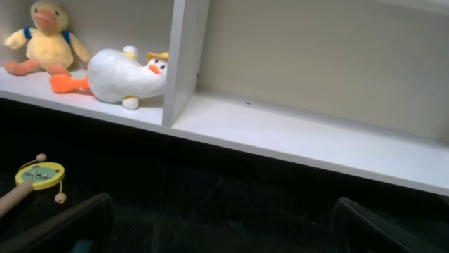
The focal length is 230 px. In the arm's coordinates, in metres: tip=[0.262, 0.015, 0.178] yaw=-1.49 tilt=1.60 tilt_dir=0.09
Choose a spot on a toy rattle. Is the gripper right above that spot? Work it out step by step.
Toy rattle: pixel (39, 176)
Where the gripper would land: below the picture
Offset right in the picture ≈ -0.210 m
Offset up in the picture ≈ 0.147 m
Picture right, in the arm's axes = (cos(yaw), sin(yaw)) = (cos(-1.49), sin(-1.49)) = (0.081, -0.997)
Picture up, in the arm's axes = (-sin(yaw), cos(yaw)) = (0.997, 0.081)
Move = offset right · picture right + offset up · picture up = -0.210 · (0.081, -0.997) + 0.147 · (0.997, 0.081) = (0.130, 0.221) m
Goal = tip + move = (0.262, 0.015) + (0.130, 0.221) = (0.392, 0.236) m
Length of the move = √(0.130² + 0.221²) = 0.256 m
Lined up (within 0.02 m)? 0.256 ≥ 0.02, so no
